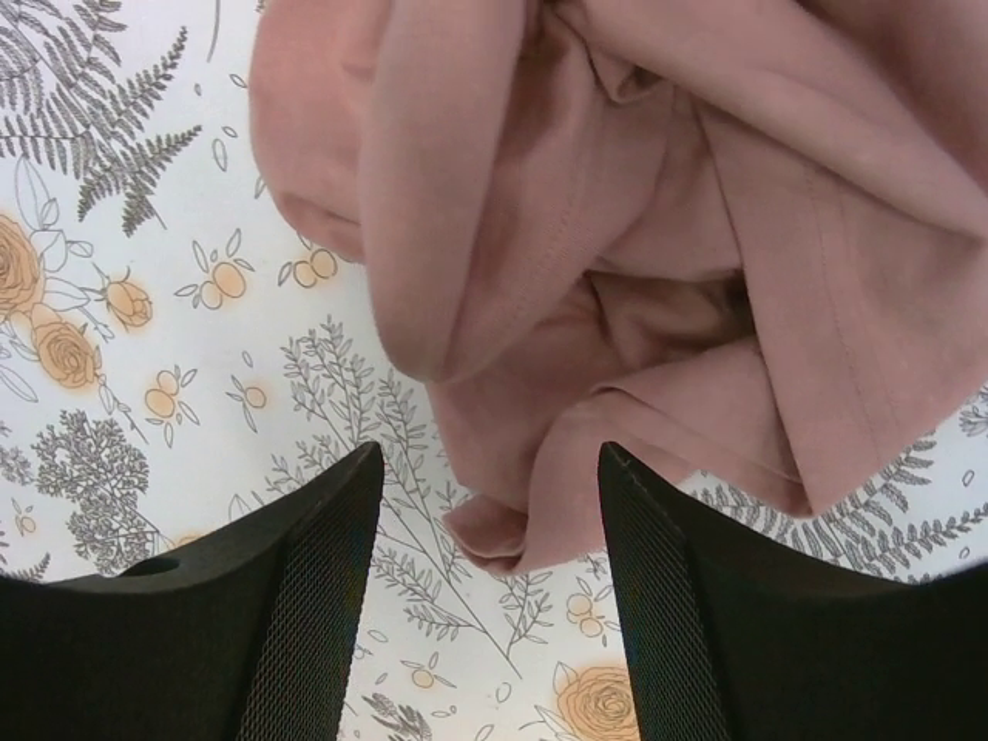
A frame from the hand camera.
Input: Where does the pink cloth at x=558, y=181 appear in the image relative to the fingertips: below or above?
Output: Above.
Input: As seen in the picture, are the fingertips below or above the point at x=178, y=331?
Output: Below.
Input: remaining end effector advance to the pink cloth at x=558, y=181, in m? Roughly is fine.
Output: 0.03 m.
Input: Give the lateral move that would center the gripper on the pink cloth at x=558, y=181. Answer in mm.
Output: Right by 15 mm.
